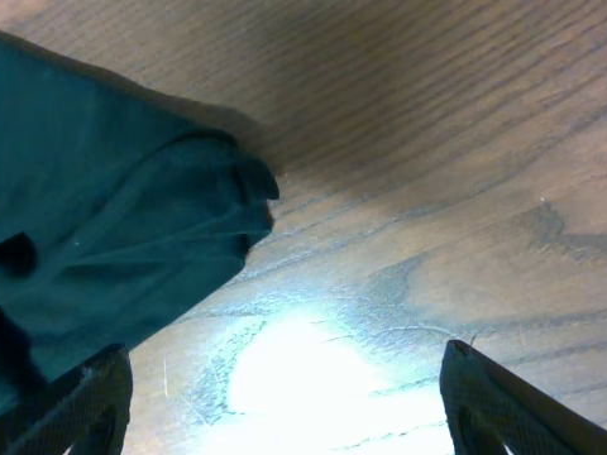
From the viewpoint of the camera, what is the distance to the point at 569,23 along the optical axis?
0.561 feet

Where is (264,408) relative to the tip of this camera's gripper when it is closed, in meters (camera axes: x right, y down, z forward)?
(-0.014, 0.053, 0.103)

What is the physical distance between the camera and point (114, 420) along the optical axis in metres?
0.086

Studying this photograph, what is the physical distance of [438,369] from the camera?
0.615ft

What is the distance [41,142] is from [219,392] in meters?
0.151

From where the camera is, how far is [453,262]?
0.601 feet

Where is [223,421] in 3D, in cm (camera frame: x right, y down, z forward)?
(-4.0, 9.6, 20.0)

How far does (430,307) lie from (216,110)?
5.21 inches

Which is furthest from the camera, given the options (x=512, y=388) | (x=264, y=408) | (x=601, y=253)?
(x=264, y=408)

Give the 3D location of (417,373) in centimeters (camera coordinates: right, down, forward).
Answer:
(5.2, 6.6, 18.8)

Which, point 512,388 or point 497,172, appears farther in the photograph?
point 497,172

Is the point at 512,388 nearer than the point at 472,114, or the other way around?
the point at 512,388

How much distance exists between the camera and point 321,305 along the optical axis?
0.191 meters

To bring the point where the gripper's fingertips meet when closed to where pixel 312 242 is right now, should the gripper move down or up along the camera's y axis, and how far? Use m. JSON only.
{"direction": "up", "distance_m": 0.028}

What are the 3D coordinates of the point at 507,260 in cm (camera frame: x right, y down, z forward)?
(8.8, 1.4, 18.1)

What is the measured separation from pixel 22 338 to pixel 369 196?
0.192 metres

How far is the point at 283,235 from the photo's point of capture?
19.0 centimetres

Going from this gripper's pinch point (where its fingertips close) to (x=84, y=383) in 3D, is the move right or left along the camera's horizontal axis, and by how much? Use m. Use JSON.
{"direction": "left", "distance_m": 0.036}

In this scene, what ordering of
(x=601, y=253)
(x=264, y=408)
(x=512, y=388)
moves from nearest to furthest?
(x=512, y=388) → (x=601, y=253) → (x=264, y=408)

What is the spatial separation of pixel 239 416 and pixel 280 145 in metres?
0.132

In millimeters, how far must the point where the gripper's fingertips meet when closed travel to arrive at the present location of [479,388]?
42

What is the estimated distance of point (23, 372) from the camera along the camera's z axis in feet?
0.681

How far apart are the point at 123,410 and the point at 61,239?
0.138m

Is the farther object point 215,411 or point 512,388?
point 215,411

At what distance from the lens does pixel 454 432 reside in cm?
8.9

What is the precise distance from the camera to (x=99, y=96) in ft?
0.626

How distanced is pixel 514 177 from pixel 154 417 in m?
0.204
